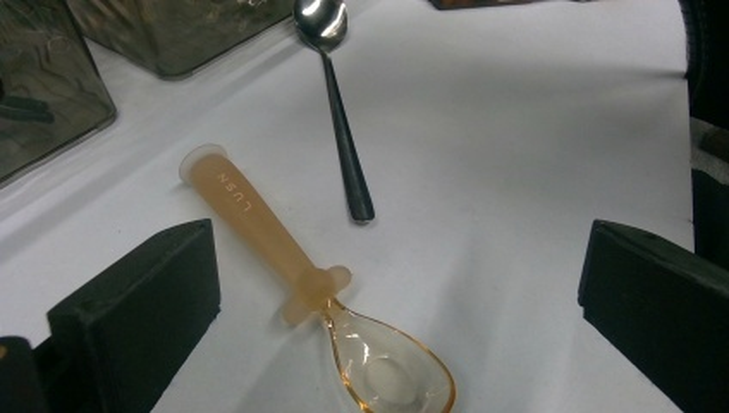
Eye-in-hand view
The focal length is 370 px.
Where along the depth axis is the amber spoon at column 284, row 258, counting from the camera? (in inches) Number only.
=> 5.2
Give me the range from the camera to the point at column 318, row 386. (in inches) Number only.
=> 4.7
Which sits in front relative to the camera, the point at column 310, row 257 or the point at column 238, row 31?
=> point at column 310, row 257
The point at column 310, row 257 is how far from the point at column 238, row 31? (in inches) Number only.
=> 6.0
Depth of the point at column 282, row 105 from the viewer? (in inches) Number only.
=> 7.9
